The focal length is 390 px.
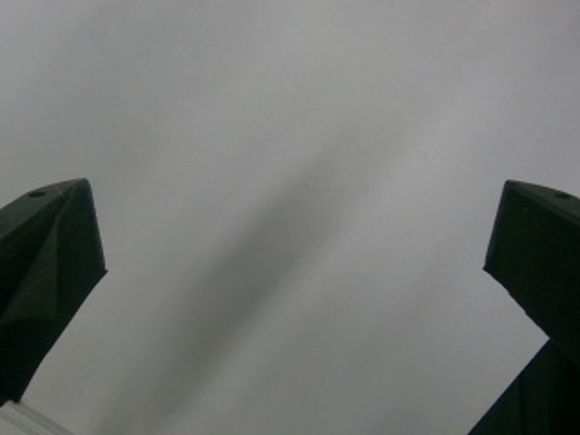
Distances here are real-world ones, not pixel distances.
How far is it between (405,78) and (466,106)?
0.029m

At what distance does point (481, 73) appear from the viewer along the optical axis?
16.3cm

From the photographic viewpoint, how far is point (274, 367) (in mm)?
164

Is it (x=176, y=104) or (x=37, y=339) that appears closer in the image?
(x=37, y=339)

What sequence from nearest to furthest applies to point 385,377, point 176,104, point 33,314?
point 33,314 < point 176,104 < point 385,377

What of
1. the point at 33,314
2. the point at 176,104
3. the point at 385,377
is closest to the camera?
the point at 33,314

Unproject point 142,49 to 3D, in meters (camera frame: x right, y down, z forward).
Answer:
(-0.056, -0.063, 0.145)

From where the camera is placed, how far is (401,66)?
158 millimetres

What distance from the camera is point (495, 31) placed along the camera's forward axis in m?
0.162

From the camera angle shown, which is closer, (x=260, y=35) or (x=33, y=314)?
(x=33, y=314)

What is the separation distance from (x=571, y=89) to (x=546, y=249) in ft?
0.423

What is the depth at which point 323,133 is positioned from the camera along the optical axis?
15.7cm

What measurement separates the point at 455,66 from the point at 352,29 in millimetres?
45

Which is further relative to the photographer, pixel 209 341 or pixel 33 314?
pixel 209 341

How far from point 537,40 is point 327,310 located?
0.142 m

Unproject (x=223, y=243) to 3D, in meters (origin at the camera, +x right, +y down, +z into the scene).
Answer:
(-0.027, 0.011, 0.157)

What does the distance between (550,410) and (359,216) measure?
129mm

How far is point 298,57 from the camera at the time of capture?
153 millimetres

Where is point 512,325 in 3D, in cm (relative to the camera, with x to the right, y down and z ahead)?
(9.8, 4.8, 17.7)

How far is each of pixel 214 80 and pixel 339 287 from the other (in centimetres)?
9.7

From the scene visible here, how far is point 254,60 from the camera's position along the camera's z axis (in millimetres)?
151

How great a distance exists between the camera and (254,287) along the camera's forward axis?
0.525 feet

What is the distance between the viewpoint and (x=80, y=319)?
152 mm
